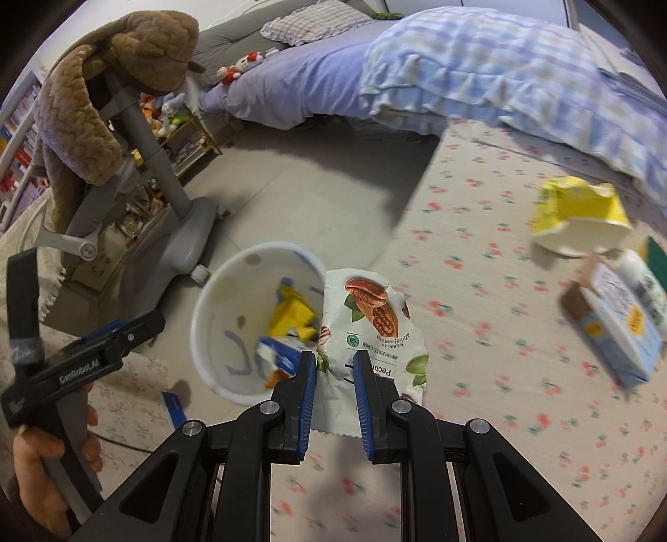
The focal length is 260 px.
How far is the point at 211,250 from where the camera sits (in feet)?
2.800

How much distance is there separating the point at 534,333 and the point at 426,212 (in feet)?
0.511

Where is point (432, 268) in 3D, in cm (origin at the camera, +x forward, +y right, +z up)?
(21.3, 8.4, 2.2)

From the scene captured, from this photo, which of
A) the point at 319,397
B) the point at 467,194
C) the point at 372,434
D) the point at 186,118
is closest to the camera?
the point at 372,434

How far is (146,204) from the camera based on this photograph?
1153 millimetres

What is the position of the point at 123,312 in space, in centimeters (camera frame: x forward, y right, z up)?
(75.7, -83.8, -7.3)

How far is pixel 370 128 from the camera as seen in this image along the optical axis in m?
0.773

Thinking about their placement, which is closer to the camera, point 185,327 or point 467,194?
point 467,194

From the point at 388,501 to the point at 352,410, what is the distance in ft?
0.361

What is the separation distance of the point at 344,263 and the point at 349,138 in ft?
1.990

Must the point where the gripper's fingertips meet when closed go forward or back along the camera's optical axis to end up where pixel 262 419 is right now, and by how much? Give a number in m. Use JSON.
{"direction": "back", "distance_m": 0.060}

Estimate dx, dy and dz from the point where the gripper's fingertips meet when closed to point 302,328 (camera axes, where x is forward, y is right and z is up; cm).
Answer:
(17.9, -4.2, -0.6)

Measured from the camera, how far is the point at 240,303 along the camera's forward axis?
0.348 metres

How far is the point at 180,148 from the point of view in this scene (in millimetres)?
1185

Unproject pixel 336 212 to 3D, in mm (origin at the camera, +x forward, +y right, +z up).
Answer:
(723, 0, 237)

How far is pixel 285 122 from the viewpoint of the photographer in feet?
2.764

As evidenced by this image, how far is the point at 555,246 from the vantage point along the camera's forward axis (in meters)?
0.164

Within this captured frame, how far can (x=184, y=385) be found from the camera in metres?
0.633

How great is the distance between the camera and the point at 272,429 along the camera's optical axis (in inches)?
2.73

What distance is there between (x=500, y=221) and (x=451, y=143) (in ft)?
0.472

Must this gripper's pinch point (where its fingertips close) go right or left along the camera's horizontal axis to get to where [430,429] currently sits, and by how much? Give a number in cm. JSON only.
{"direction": "right", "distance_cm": 2.6}

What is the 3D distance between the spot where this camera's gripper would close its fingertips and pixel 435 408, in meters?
0.092

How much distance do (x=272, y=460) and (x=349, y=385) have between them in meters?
0.056

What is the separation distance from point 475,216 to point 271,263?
0.813ft

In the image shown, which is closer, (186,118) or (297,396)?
(297,396)

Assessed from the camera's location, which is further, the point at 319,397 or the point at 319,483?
the point at 319,483

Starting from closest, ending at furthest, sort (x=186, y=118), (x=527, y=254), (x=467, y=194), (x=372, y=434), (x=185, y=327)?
(x=372, y=434), (x=527, y=254), (x=467, y=194), (x=185, y=327), (x=186, y=118)
